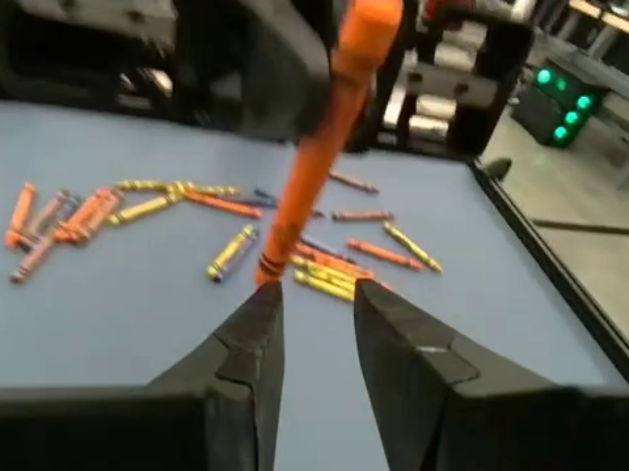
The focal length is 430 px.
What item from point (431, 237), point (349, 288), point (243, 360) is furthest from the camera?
point (431, 237)

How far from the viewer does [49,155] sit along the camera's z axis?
482 mm

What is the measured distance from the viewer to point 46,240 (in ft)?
1.263

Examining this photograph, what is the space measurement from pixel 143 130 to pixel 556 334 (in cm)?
57.3

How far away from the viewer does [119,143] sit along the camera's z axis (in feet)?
1.769

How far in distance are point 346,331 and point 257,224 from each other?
16.3 centimetres

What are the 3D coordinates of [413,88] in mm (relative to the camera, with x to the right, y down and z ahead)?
(37, -56, 165)

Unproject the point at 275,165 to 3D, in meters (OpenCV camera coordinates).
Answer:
(-0.056, -0.099, 0.601)

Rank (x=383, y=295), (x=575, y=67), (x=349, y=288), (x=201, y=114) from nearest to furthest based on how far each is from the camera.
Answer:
(x=383, y=295) → (x=201, y=114) → (x=349, y=288) → (x=575, y=67)

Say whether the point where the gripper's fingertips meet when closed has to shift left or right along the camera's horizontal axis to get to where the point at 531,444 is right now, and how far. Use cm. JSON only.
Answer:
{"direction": "right", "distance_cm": 2.2}

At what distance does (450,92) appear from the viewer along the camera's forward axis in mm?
169

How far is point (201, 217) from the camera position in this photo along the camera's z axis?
477mm

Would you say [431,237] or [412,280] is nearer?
[412,280]

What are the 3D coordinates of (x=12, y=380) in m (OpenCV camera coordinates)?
(-0.222, 0.107, 0.292)

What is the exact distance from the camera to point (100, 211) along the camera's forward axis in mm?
434

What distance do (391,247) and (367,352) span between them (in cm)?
44.7

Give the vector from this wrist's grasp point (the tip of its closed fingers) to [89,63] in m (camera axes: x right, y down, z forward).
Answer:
(-0.081, -0.080, 0.035)

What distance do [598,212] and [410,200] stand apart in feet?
8.833

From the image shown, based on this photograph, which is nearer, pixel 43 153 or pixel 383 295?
pixel 383 295

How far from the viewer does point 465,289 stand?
51.5cm

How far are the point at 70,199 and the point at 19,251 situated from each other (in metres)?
0.086

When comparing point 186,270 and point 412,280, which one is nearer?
point 186,270

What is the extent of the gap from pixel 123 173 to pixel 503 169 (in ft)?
1.932

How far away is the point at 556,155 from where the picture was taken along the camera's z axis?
130.70 inches

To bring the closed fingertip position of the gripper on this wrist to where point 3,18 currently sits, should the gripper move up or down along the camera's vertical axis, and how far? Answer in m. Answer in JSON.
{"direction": "up", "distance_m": 0.086}

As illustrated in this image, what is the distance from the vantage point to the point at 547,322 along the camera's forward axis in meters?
0.512

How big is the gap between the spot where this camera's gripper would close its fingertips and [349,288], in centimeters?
34.7
